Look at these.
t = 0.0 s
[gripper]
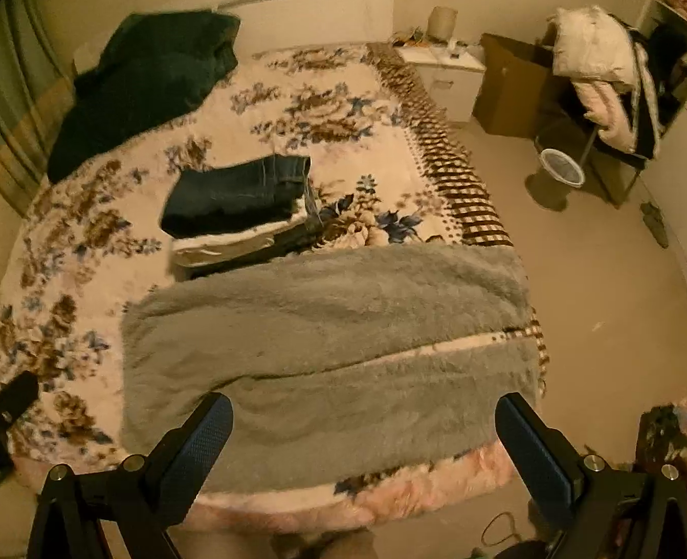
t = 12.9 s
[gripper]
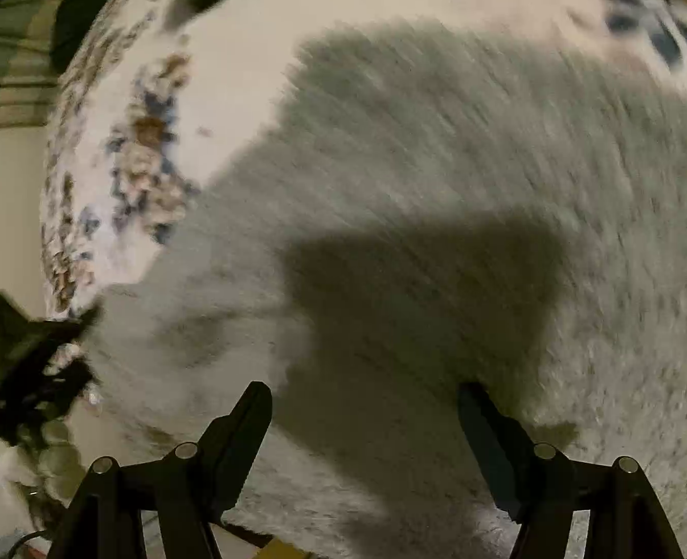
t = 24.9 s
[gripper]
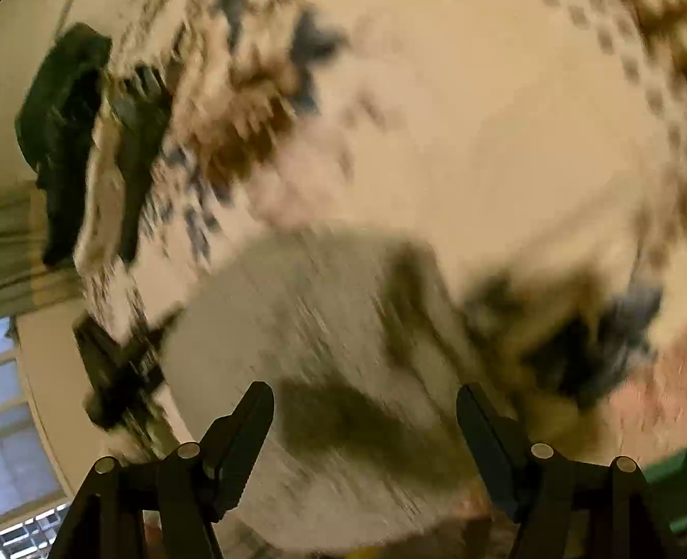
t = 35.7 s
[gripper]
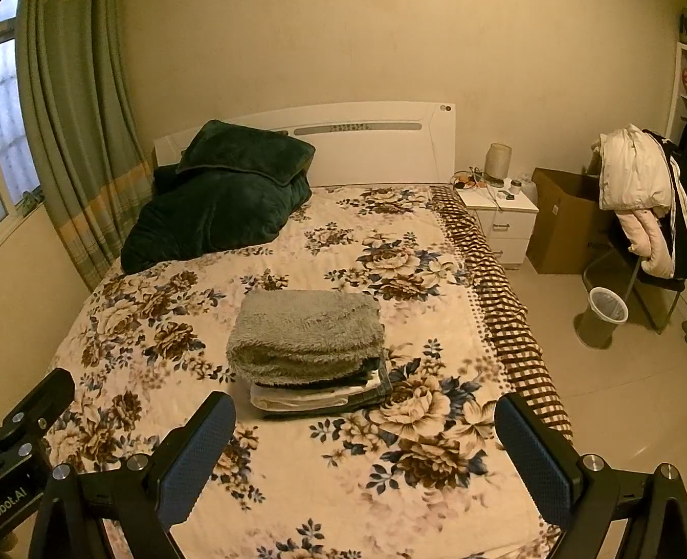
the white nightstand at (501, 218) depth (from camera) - 153.9 centimeters
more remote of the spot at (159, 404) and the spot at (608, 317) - the spot at (608, 317)
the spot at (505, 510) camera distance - 45.4 centimeters
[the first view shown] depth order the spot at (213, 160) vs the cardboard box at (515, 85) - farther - the cardboard box at (515, 85)
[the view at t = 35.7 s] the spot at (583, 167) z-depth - 155.4 centimeters
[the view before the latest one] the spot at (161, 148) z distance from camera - 33.9 centimeters
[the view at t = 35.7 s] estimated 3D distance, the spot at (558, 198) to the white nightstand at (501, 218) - 38.1 centimeters
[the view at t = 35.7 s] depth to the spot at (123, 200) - 153.4 centimeters
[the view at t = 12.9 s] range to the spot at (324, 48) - 15.0 centimeters
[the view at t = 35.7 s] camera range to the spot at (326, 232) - 132.5 centimeters
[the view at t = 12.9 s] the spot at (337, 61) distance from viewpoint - 14.6 centimeters
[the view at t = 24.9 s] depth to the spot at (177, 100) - 30.7 centimeters
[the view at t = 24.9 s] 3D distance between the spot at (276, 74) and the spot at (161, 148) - 22.6 centimeters
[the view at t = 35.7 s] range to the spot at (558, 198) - 142.2 centimeters
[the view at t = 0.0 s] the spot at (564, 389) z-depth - 95.4 centimeters
